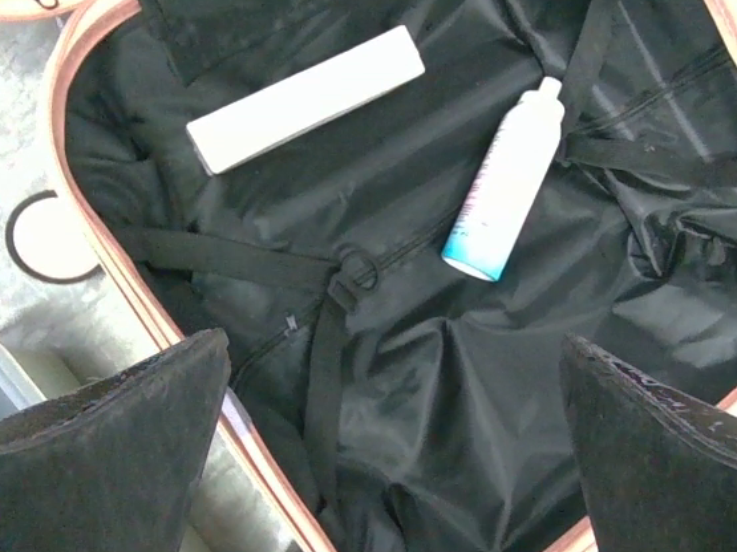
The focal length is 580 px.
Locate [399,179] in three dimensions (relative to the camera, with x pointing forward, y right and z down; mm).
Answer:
(412, 23, -69)

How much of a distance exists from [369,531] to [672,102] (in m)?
0.38

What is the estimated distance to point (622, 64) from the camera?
0.41m

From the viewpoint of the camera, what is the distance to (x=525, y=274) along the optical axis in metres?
0.42

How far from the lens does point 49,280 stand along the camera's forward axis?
1.129 feet

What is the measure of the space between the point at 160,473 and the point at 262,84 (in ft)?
1.06

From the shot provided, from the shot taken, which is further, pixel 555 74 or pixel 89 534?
pixel 555 74

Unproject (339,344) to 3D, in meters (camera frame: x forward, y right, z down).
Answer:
(0.404, -0.019, 0.048)

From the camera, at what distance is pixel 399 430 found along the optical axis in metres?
0.40

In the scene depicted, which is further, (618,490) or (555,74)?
(555,74)

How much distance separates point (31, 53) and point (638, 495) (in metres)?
0.43

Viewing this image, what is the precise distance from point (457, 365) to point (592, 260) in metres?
0.14

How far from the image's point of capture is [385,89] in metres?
0.40

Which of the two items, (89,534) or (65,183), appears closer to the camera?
(89,534)

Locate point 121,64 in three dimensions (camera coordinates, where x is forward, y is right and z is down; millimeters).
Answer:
(331, -137, -118)

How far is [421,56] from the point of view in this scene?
16.74 inches

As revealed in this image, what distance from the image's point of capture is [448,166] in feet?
1.38

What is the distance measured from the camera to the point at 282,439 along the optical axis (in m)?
0.34

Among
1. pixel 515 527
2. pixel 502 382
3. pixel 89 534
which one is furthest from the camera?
pixel 502 382

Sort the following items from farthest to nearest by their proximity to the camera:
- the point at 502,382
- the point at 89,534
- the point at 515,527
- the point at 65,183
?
the point at 502,382 > the point at 515,527 > the point at 65,183 > the point at 89,534

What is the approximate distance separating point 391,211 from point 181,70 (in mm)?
161

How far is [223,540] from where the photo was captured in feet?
1.31

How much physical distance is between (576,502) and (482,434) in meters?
0.07
